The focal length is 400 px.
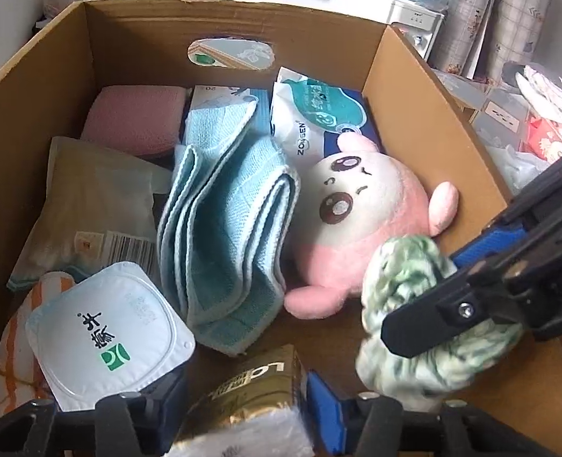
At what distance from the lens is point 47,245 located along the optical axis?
0.691ft

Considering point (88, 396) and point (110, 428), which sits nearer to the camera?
point (110, 428)

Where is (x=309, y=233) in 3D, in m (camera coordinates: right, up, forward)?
(0.016, -0.003, 0.228)

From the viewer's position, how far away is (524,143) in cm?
49.9

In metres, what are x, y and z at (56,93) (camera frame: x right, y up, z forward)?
(-0.171, 0.112, 0.267)

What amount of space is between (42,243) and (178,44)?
0.736 feet

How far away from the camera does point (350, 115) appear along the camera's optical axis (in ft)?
1.094

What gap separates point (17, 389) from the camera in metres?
0.144

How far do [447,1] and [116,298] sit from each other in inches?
72.22

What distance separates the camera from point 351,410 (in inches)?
3.79

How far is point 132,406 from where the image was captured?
3.66 inches

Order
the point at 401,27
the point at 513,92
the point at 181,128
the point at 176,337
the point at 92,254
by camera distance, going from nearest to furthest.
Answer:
the point at 176,337, the point at 92,254, the point at 181,128, the point at 513,92, the point at 401,27

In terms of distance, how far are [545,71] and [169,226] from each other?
737 millimetres

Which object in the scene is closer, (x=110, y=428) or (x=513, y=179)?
(x=110, y=428)

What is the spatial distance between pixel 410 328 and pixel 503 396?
72 millimetres

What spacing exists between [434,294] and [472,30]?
75.65 inches

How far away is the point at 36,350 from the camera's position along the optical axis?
0.143m

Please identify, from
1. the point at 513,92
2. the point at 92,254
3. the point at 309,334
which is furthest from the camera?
the point at 513,92

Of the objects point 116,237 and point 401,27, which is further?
point 401,27

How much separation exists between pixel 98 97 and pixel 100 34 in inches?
2.45

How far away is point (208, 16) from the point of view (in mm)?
320

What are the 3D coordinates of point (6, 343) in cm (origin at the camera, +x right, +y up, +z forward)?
(-13.6, -5.3, 15.9)

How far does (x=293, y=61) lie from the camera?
358mm
